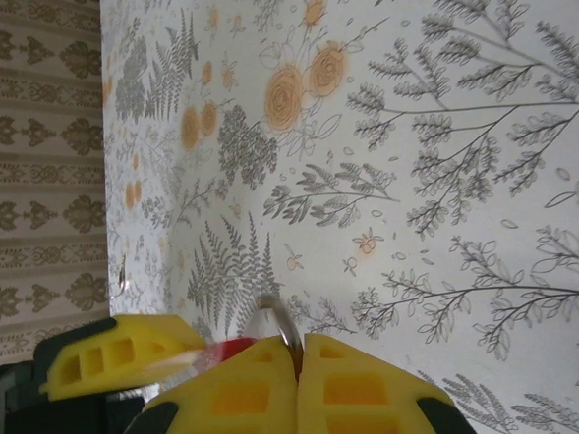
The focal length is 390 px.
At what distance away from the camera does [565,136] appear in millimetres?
122

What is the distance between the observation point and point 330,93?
0.683 feet

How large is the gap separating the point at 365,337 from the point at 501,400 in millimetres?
67

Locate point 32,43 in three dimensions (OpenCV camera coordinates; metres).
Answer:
(-0.441, -0.298, 0.649)

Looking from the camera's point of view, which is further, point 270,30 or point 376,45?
point 270,30

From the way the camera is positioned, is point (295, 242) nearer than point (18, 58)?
Yes

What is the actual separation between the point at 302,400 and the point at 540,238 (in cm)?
10.9

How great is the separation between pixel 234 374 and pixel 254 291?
0.21 metres

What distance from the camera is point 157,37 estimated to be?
0.42 metres

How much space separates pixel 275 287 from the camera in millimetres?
256

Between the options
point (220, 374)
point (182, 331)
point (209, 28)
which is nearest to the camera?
point (220, 374)

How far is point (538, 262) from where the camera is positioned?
13.0 centimetres

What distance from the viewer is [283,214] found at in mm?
246

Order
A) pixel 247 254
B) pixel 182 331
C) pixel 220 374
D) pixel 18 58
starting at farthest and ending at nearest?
pixel 18 58
pixel 247 254
pixel 182 331
pixel 220 374

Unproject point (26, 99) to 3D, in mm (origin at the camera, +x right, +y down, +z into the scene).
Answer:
(-447, -199, 643)

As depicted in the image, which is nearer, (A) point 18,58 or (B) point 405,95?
(B) point 405,95

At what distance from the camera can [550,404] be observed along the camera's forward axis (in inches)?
5.09

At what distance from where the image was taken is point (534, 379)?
13.3 centimetres

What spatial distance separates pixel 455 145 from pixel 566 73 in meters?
0.04

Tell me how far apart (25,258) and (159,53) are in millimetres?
448

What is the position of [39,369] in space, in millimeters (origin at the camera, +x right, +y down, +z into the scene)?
(-107, 65, 164)

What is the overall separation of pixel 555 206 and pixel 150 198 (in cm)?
41.5

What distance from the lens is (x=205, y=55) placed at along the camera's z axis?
1.074 ft
